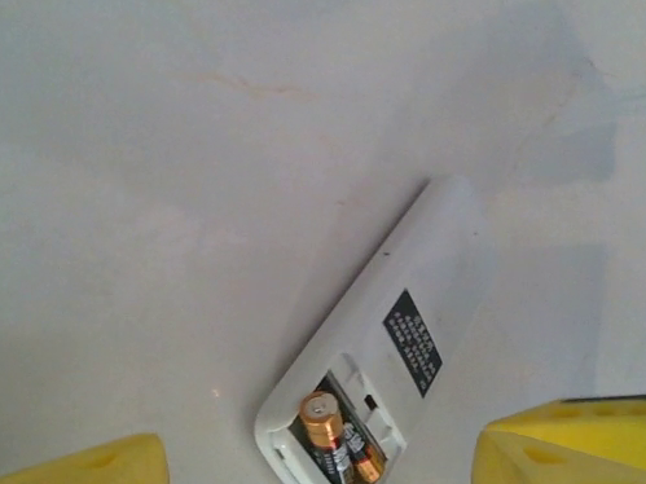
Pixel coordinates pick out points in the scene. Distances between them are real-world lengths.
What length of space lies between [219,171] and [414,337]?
8.4 cm

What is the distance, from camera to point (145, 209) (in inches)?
4.82

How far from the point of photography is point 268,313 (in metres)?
0.149

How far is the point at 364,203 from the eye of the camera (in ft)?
0.598

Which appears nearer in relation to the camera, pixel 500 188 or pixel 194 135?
pixel 194 135

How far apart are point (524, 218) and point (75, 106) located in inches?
9.40

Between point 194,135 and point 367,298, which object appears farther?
point 367,298

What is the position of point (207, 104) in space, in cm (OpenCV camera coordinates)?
(-3.1, -3.6, 13.6)

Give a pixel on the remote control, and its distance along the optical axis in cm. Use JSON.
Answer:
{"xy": [404, 268], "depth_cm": 16.8}

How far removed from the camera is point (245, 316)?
5.60 inches

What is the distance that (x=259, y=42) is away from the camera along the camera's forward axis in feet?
0.493

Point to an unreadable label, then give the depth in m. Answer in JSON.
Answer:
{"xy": [413, 342], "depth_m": 0.170}

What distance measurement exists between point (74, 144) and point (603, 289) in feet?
1.274

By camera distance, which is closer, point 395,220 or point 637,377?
point 395,220

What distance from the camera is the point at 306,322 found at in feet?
0.523

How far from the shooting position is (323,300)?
0.542 feet

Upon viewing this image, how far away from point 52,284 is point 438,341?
0.414 feet

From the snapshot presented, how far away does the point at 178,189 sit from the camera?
0.129 meters

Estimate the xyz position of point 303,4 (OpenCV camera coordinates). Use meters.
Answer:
(-0.006, -0.075, 0.164)
